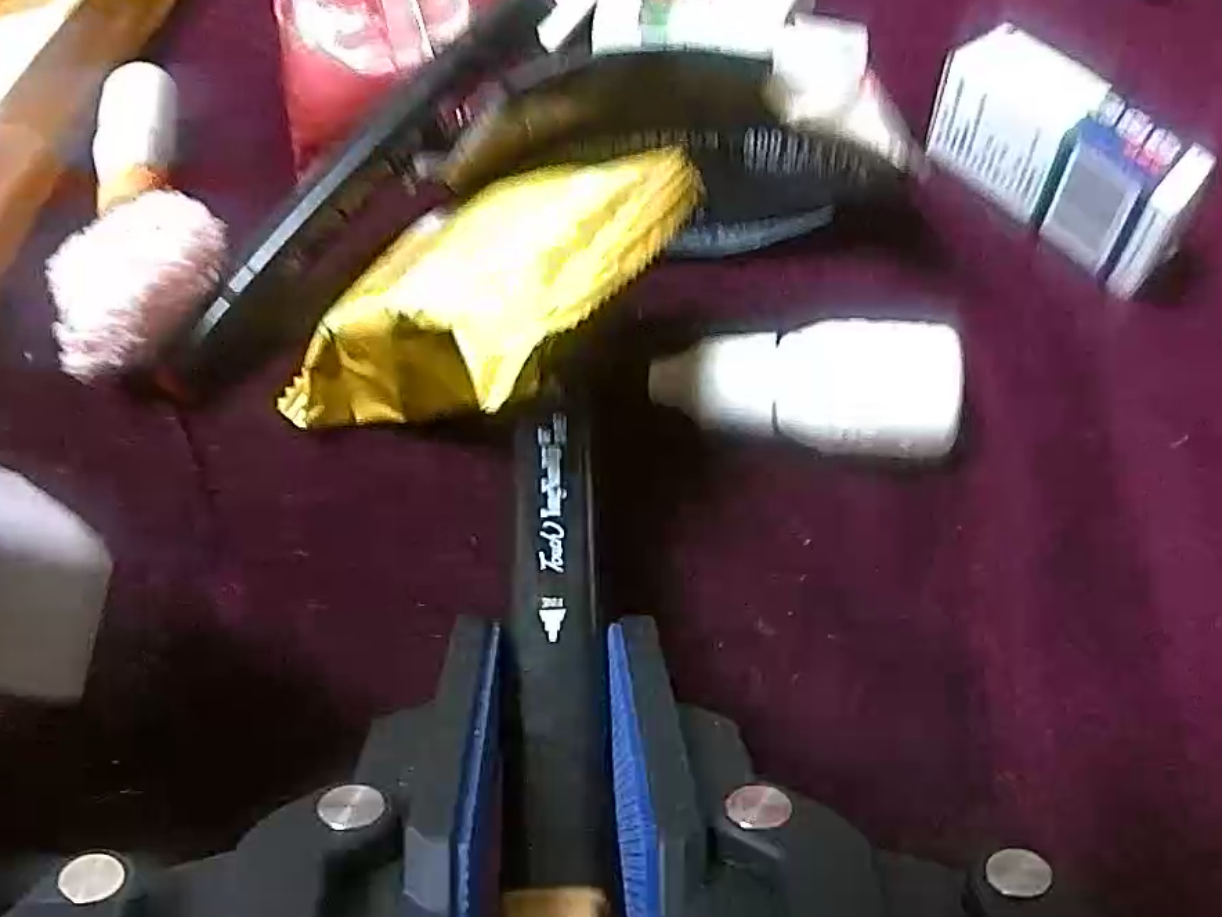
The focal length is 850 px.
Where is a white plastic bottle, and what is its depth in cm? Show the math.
Location: (819, 385)
Edges: (807, 325), (807, 448)
Apparent size = 448 - 325 = 123 px
Actual size ≈ 2.6 cm
Distance from the camera = focal length × actual size / apparent size = 850 × 2.6 / 123 = 18.0 cm
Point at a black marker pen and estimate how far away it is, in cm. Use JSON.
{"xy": [552, 587], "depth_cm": 12.7}
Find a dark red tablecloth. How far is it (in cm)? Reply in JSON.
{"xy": [1143, 628], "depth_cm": 15.0}
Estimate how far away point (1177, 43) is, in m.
0.266
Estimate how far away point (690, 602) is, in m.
0.168
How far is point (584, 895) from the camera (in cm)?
9.3
